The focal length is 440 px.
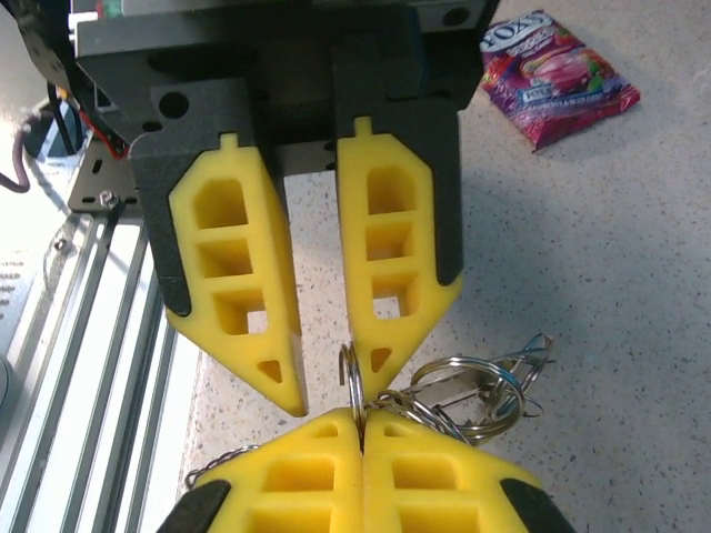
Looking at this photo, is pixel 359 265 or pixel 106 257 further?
pixel 106 257

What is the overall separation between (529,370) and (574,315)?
61 millimetres

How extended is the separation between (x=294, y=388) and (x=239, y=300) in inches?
0.93

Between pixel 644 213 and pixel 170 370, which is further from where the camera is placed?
pixel 644 213

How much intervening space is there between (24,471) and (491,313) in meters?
0.328

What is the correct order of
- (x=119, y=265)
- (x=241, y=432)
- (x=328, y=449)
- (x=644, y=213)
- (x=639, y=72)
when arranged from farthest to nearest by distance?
(x=639, y=72)
(x=644, y=213)
(x=119, y=265)
(x=241, y=432)
(x=328, y=449)

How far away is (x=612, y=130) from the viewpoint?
416 millimetres

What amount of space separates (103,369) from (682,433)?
1.310 ft

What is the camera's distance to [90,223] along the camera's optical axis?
352 mm

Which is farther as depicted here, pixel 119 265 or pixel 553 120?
pixel 553 120

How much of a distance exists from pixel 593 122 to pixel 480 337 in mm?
253

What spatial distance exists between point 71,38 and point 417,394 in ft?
1.045

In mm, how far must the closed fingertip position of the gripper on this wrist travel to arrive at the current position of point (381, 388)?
12

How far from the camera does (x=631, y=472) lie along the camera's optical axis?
0.917ft

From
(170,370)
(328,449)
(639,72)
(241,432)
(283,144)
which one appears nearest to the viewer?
(328,449)

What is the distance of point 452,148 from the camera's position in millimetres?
95

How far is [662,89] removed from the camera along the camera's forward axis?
0.444 metres

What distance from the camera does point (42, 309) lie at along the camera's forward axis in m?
0.317

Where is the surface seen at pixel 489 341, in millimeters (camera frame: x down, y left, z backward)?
(52, -97, -317)

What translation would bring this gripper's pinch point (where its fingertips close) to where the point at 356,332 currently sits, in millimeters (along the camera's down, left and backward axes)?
(-21, 2, -5)

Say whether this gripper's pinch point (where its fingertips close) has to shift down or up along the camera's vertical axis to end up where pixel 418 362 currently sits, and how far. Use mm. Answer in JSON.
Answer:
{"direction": "down", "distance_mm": 30}

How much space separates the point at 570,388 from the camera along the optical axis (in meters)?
0.303

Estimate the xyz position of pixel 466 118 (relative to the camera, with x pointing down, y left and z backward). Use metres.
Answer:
(-0.147, -0.105, -0.418)

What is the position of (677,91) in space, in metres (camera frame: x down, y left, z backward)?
(-0.185, -0.329, -0.443)

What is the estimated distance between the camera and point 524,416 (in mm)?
294

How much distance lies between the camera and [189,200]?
9.1 cm

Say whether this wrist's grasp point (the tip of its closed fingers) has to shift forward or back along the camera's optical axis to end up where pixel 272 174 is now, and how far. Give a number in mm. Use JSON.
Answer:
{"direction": "forward", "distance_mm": 20}
